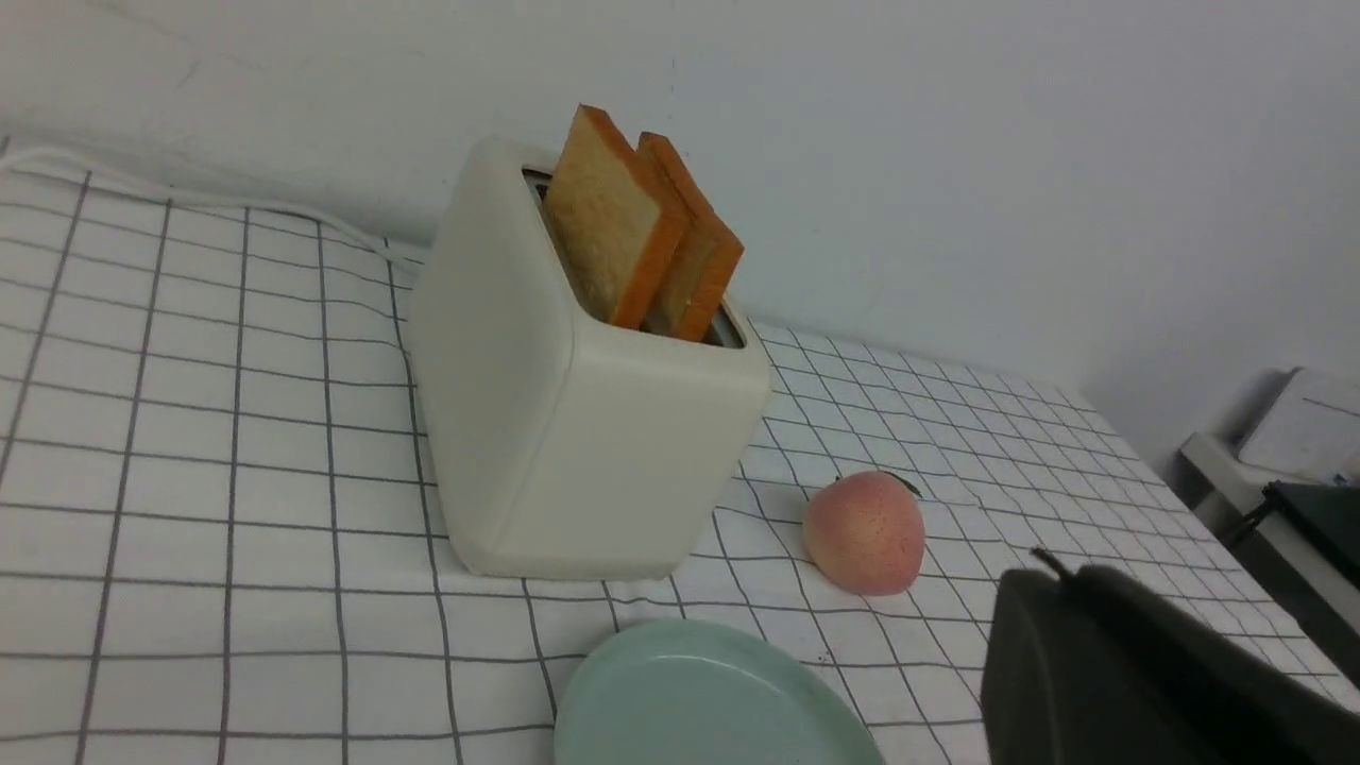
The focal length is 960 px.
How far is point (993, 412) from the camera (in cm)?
100.1
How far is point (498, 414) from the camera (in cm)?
47.6
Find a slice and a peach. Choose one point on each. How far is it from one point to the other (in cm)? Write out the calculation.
Slice: at (616, 214), depth: about 46.6 cm
Peach: at (862, 524), depth: about 59.9 cm
Gap in the image plane: about 22.2 cm
Depth gap = 59.9 - 46.6 = 13.3 cm
Distance = sqrt(gap in the image plane^2 + depth gap^2) = sqrt(22.2^2 + 13.3^2) = 25.9 cm
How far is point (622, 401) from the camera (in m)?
0.43
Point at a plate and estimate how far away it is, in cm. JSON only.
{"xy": [686, 694], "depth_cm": 50.1}
